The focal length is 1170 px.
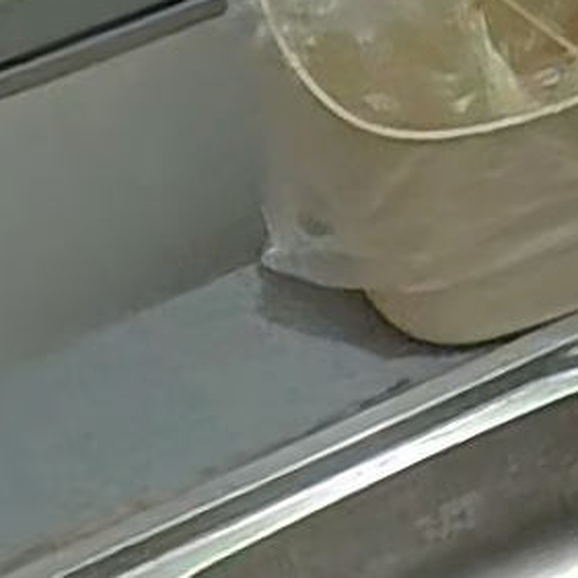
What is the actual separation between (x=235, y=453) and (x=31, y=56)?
0.286 metres

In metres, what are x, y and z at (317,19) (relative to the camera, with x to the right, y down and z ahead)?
(0.011, -0.104, 0.455)

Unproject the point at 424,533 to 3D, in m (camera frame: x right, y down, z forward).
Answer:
(0.075, 0.135, 0.643)

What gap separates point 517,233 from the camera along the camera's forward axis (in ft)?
1.576

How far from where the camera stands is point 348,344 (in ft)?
1.972

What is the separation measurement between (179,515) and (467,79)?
9.58 inches

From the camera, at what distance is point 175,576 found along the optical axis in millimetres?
558

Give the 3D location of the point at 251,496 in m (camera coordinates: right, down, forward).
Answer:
(-0.017, 0.099, 0.563)

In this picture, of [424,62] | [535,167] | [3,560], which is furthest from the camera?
[3,560]

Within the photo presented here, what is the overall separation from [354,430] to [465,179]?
0.175m

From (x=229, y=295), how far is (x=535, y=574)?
25.3 cm

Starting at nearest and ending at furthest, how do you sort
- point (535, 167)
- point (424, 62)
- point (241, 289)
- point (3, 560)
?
point (535, 167)
point (424, 62)
point (3, 560)
point (241, 289)

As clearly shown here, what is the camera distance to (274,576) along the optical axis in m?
0.598

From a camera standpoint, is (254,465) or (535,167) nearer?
(535,167)

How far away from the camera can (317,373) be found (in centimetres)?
59.1

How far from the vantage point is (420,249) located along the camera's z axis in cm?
48.3

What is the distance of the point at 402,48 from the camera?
0.485 metres

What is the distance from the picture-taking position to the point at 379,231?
482 mm

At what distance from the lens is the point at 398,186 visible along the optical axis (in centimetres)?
45.1

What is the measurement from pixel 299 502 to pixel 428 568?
6.09 inches

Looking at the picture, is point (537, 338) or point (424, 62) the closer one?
point (424, 62)

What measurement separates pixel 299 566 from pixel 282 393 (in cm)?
9.1
